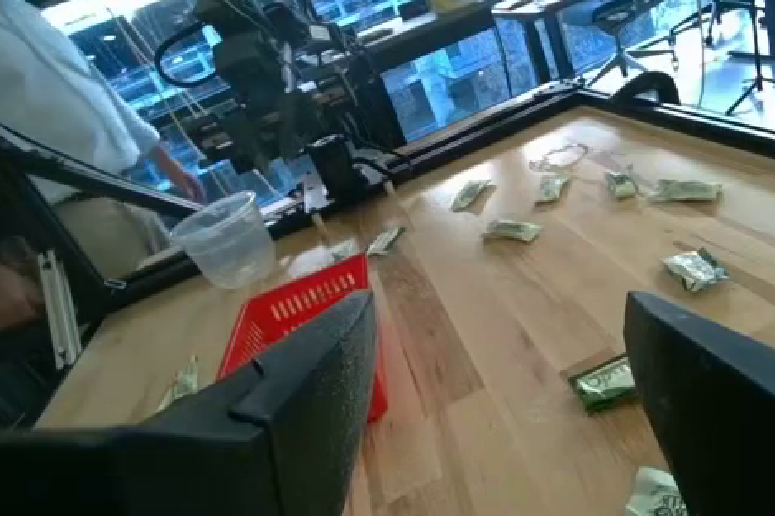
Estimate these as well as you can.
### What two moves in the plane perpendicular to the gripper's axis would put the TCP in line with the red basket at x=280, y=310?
Left: 6.3 inches, down: 6.9 inches.

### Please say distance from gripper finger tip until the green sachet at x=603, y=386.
~8.9 inches.

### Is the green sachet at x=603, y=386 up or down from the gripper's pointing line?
Down.

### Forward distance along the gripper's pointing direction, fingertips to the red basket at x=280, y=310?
~11.8 inches.

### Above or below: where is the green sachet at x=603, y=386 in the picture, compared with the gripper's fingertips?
Below.

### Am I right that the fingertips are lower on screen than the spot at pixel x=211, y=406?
No.

